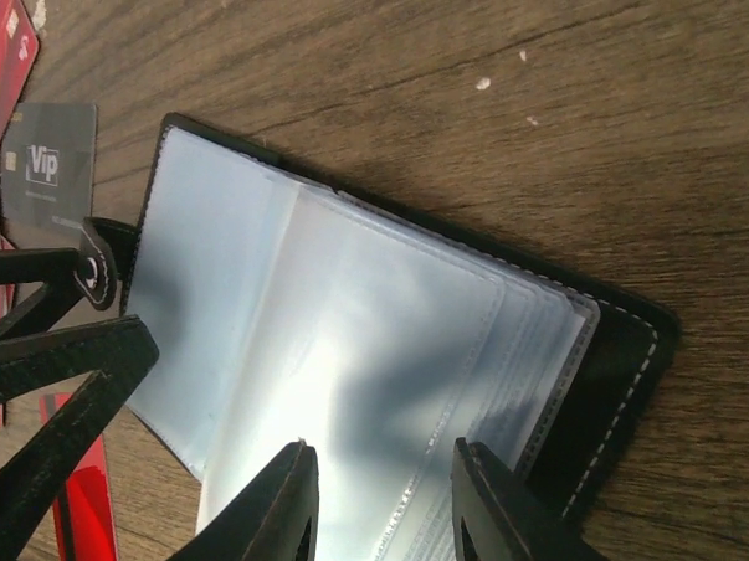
A horizontal line sweeps up the photo from the bottom edge. Which of the black card marked LOGO or the red credit card located at <10, 44> does it touch first?
(A) the red credit card (B) the black card marked LOGO

B

To get the red credit card located at <10, 44> closer to the gripper, should someone slide it left or right in the camera image?
(A) left (B) right

B

In top-left-origin pixel coordinates, is the y of the red credit card located at <10, 44> minus the y of the black card marked LOGO negative or positive?
(A) negative (B) positive

A

Where, left or right, would the black card marked LOGO be in a left-right mirrored copy of the picture?
(A) left (B) right

B

